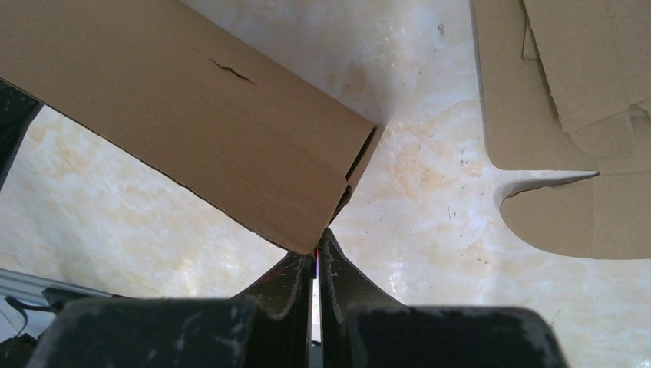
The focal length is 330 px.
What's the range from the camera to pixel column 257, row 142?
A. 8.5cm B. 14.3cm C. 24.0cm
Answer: B
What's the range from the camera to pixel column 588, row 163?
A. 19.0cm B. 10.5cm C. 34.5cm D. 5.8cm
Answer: A
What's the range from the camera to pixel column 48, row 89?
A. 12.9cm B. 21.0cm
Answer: A
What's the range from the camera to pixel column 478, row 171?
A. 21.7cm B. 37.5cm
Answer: A
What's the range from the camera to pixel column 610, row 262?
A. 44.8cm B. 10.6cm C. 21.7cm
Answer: C
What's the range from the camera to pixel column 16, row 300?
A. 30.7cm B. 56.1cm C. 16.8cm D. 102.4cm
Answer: B
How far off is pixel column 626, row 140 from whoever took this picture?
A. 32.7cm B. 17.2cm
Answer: B
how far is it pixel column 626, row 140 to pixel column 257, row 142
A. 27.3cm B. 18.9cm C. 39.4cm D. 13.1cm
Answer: B
